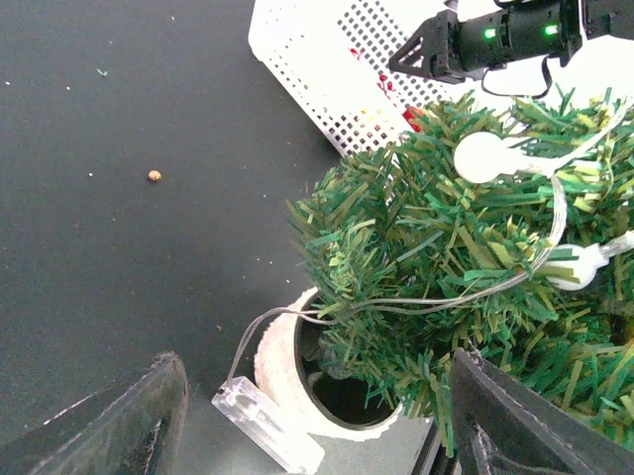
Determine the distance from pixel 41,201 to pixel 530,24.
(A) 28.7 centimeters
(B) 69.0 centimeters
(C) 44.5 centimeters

C

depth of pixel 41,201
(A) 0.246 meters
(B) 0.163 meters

A

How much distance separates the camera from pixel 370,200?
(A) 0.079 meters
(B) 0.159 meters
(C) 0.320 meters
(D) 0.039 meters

B

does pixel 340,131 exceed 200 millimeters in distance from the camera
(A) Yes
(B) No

A

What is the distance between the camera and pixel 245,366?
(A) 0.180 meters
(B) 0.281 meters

B

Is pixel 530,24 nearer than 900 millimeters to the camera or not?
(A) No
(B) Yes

B

